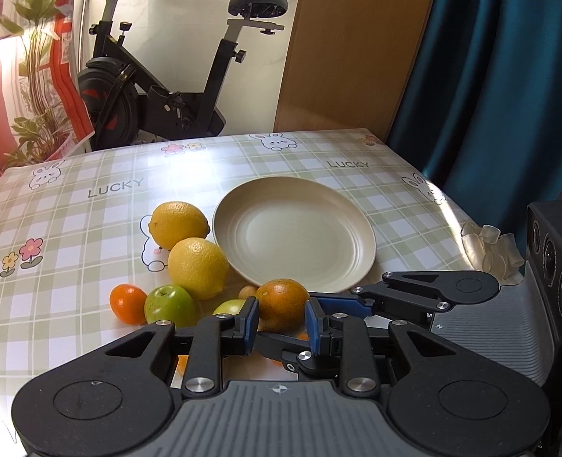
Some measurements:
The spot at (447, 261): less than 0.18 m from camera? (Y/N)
N

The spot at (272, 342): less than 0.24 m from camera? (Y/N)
Y

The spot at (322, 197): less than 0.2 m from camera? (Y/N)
N

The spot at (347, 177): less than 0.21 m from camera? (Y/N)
N

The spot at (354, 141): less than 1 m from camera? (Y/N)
Y

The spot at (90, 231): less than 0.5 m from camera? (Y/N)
Y

